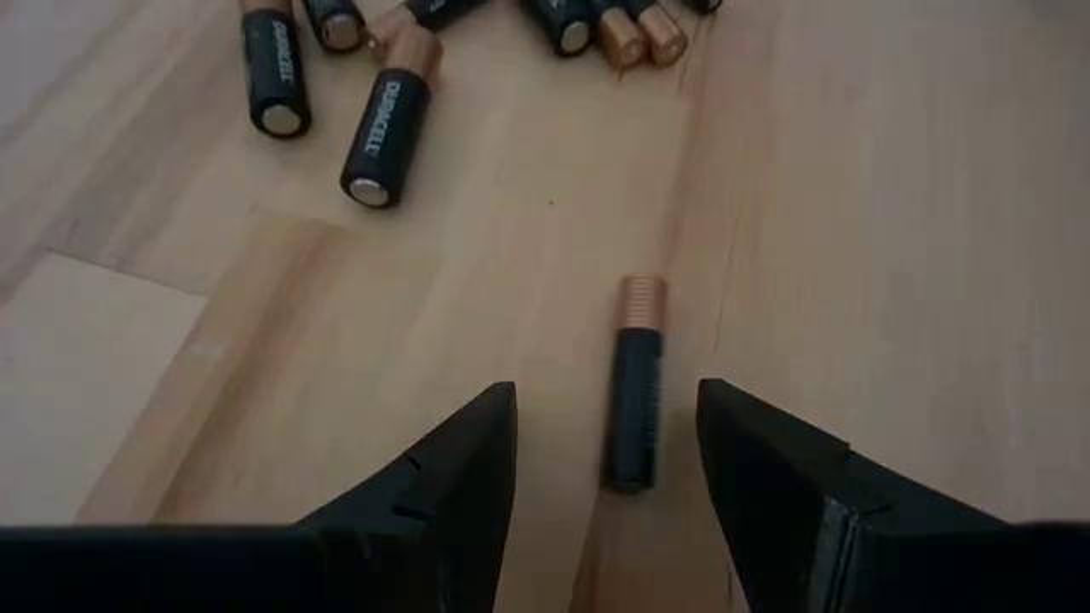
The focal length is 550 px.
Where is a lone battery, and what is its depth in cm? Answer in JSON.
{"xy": [636, 390], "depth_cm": 10.8}
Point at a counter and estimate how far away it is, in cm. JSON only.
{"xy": [886, 256], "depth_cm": 13.0}
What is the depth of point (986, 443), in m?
0.111
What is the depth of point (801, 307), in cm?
12.3
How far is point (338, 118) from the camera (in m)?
0.143
